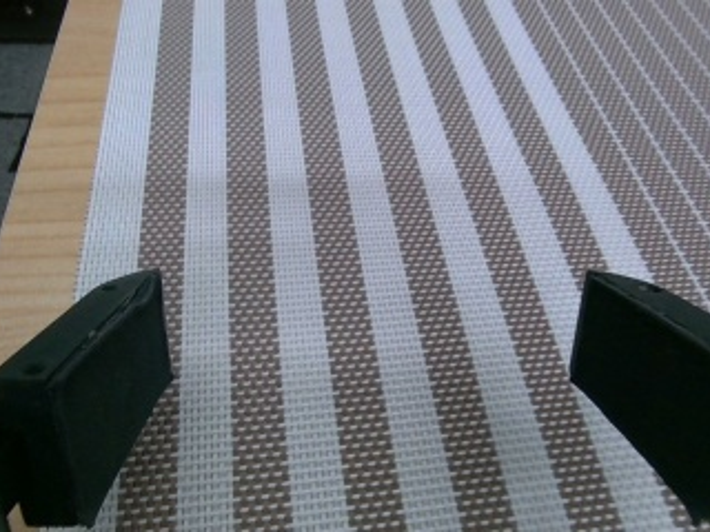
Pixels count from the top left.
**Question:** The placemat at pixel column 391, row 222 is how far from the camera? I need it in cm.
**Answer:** approx. 13.5 centimeters

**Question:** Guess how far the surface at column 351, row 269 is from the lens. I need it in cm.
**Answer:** approx. 12.6 centimeters

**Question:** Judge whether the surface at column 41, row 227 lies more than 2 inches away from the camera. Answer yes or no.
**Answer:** yes

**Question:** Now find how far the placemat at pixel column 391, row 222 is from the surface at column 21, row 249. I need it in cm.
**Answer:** approx. 9.7 centimeters

